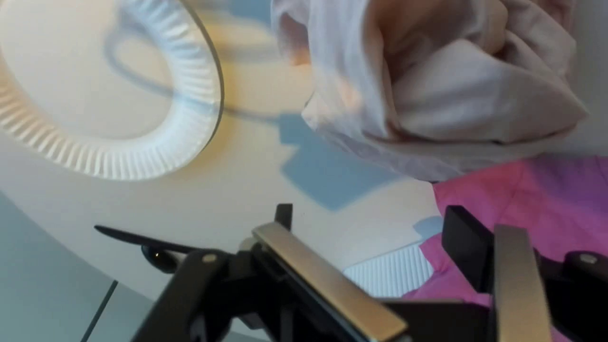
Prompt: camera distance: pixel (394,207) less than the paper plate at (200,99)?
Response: No.

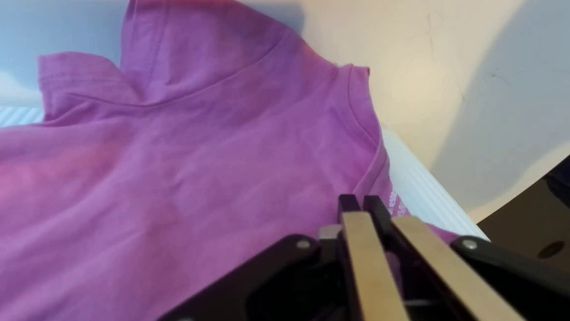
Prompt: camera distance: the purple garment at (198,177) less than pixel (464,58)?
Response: Yes.

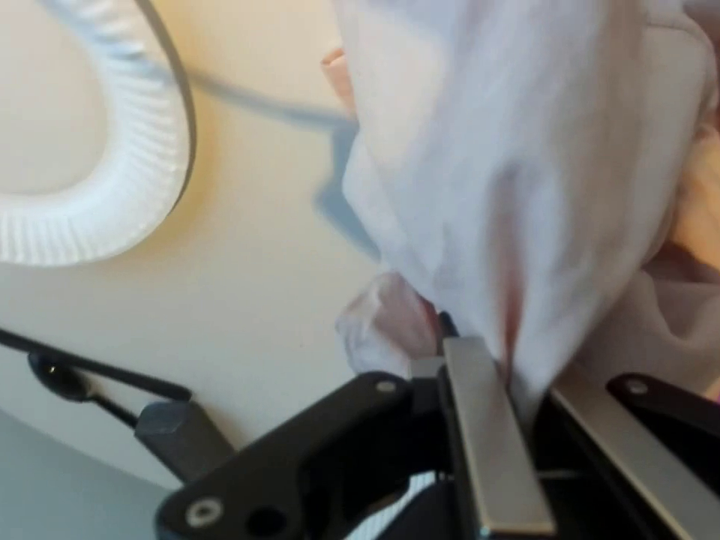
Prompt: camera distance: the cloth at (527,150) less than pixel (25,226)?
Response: Yes.

